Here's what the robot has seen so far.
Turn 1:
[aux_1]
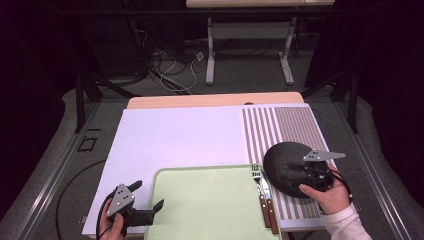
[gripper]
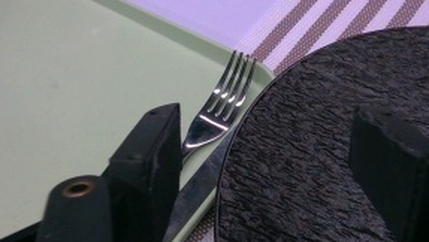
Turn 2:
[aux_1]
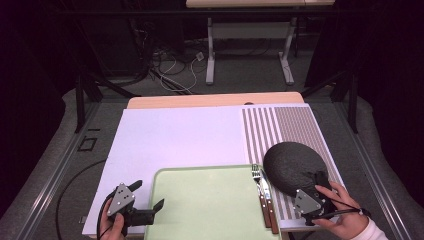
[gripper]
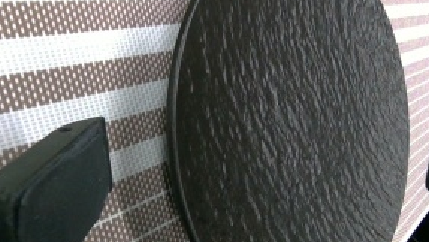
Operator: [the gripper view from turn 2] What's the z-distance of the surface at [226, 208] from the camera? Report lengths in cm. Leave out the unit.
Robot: 13.6
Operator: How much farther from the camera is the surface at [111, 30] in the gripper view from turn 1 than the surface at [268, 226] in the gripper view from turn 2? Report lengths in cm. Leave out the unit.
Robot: 12.6
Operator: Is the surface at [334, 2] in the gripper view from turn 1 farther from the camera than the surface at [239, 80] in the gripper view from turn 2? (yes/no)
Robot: Yes.
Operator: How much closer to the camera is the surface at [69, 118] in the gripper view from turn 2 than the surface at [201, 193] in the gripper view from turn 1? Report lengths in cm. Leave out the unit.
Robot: 6.0
